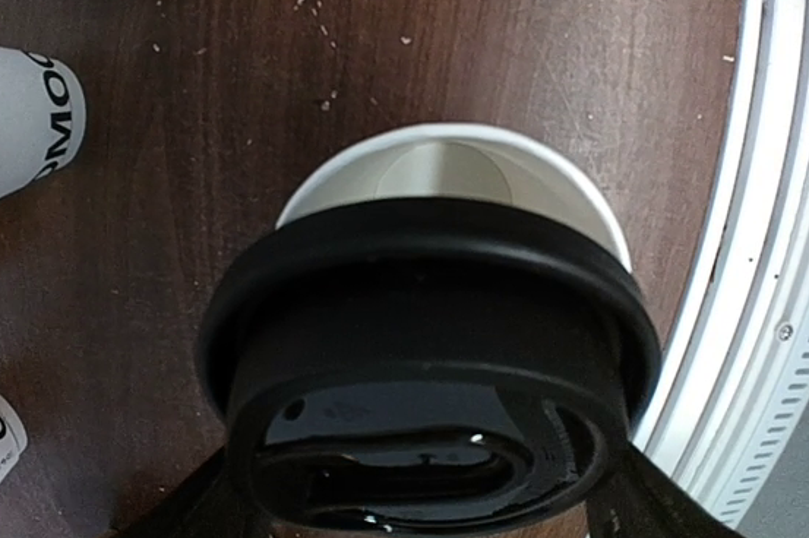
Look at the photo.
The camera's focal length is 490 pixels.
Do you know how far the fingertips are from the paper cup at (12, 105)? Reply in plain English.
203 mm away.

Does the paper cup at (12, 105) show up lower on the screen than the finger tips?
No.

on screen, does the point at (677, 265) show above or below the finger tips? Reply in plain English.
In the picture, the point at (677, 265) is above the finger tips.

